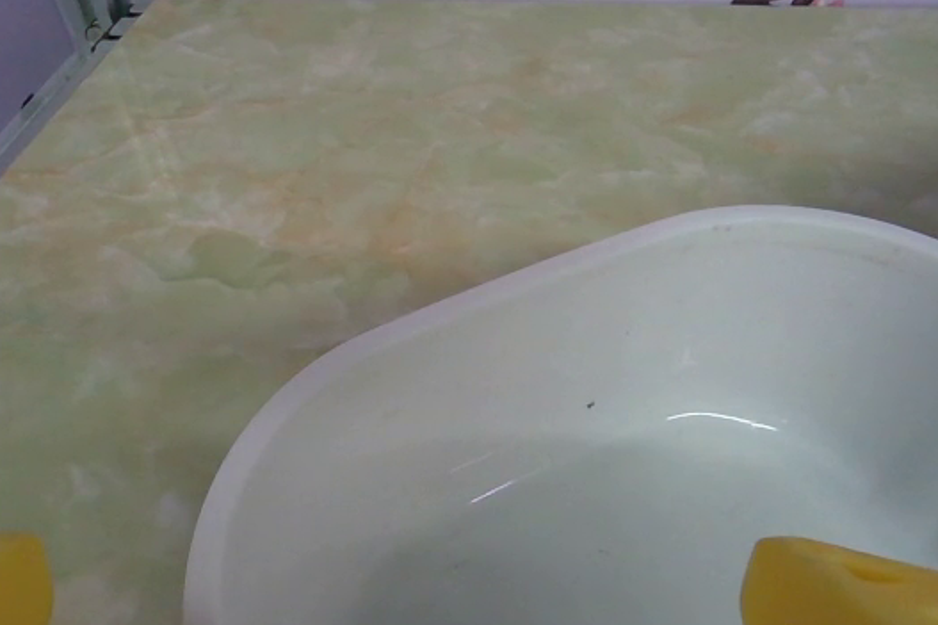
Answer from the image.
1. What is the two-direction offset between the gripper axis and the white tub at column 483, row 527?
Right 2.1 centimetres / down 5.6 centimetres.
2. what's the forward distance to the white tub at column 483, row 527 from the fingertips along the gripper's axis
5.4 centimetres.
